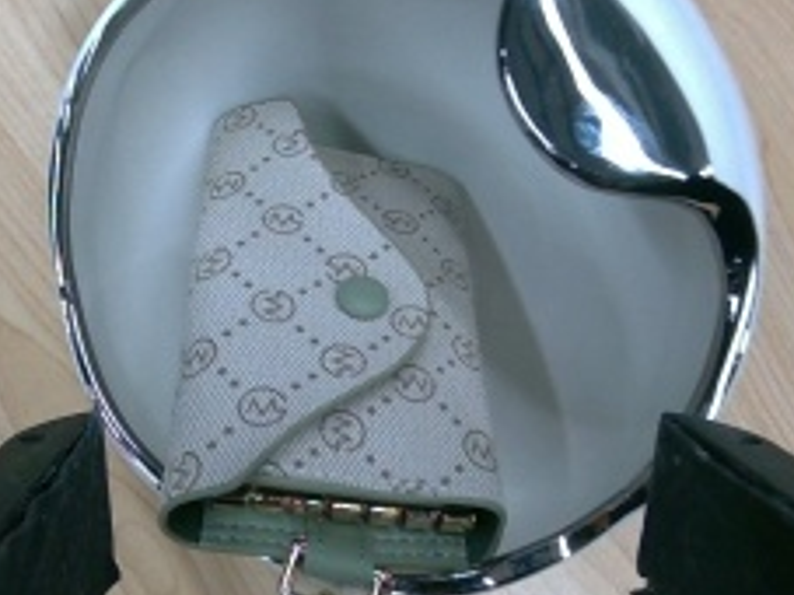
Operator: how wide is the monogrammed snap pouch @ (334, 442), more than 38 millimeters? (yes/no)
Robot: Yes
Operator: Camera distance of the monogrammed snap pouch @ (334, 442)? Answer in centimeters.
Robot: Maybe 13.7 centimeters.
